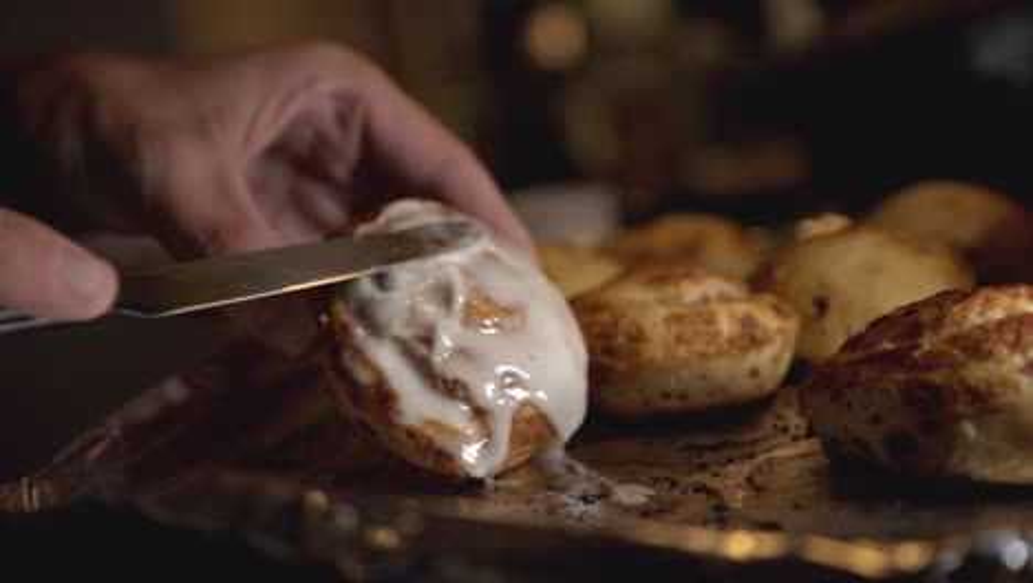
### What distance separates the baked bun at 458,354 from the golden brown bun at 429,433? No need to be exact.
2 cm

### How far away from the viewer does the baked bun at 458,354 sit? No need to be exact.
43 cm

### For a two-finger grasp, how wide is the baked bun at 458,354? No need to be exact.
7 cm

